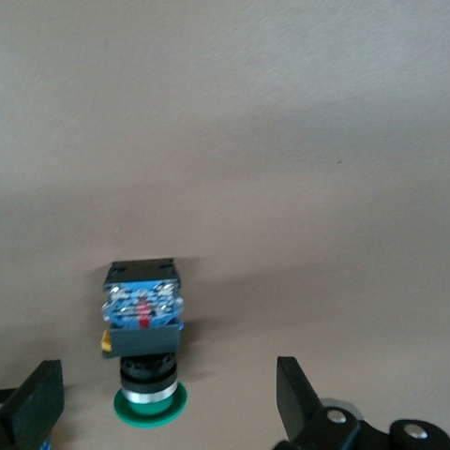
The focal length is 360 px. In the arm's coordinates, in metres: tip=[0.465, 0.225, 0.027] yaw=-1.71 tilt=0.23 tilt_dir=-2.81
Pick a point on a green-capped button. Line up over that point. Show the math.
Green-capped button: pixel (143, 367)
Where the gripper would land: (171, 353)
Error right in the image ~ -0.013 m
Error up in the image ~ -0.007 m
Image right, in the arm's axes = (cos(yaw), sin(yaw)) = (cos(-1.71), sin(-1.71)) = (-0.139, -0.990)
Image up, in the arm's axes = (-sin(yaw), cos(yaw)) = (0.990, -0.139)
Move = error right * image right + error up * image up = -0.013 * (-0.139, -0.990) + (-0.007) * (0.990, -0.139) = (-0.005, 0.014) m
New position = tip + move = (0.465, 0.225) + (-0.005, 0.014) = (0.460, 0.239) m
Length of the move = sqrt((-0.005)**2 + 0.014**2) = 0.015 m
Lined up before the move (within 0.02 m)? 0.015 < 0.02, so yes
